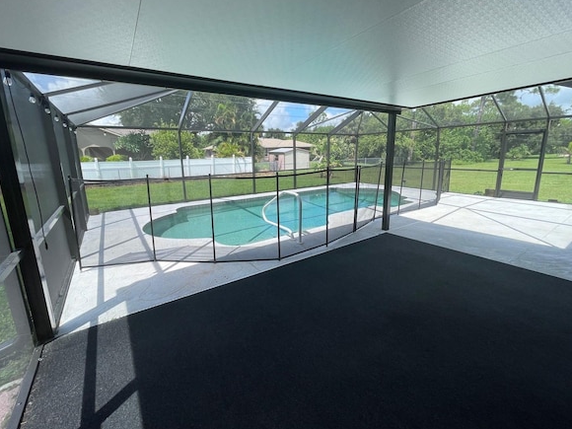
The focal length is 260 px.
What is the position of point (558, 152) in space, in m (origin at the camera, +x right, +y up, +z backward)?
(9.94, 2.28, -9.38)

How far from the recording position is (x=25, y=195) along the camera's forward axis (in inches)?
86.1

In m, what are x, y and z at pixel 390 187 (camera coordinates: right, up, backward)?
(2.09, 0.54, -5.23)

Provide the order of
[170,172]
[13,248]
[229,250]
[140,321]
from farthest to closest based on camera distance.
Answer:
[170,172], [229,250], [140,321], [13,248]

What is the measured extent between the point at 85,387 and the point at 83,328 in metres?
0.78

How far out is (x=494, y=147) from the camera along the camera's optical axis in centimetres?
1038

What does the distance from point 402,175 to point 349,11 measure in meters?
6.72

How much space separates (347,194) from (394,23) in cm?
667

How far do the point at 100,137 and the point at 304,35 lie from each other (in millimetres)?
9490

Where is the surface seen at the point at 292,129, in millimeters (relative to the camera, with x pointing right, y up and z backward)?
(261, 3353, -10230)

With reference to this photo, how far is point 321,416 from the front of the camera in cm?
164

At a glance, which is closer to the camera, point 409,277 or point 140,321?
point 140,321

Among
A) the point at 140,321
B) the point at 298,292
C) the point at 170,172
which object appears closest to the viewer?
the point at 140,321

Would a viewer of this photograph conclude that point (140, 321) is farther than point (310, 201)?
No

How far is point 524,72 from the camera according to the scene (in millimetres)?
2642

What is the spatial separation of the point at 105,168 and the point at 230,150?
6.24 m

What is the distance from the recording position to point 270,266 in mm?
3735

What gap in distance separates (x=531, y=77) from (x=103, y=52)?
4.17 meters

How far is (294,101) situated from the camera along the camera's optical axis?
3590 mm

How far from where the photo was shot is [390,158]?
493 centimetres

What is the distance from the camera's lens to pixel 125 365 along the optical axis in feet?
6.72

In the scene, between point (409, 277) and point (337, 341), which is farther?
point (409, 277)

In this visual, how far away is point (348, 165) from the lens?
12368 millimetres
